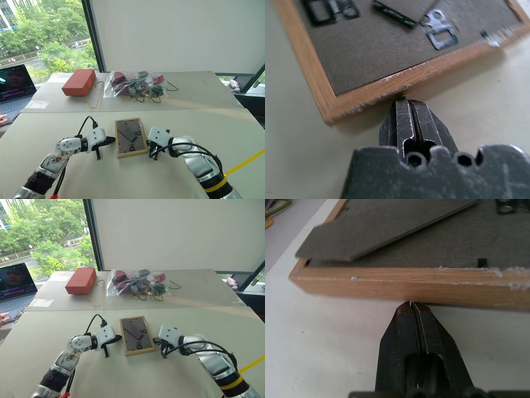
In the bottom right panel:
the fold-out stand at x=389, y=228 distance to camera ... 10.5 cm
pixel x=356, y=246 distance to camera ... 10.5 cm
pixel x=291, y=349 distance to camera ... 11.5 cm
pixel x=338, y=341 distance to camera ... 10.6 cm
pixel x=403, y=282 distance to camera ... 8.6 cm
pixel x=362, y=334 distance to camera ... 10.2 cm
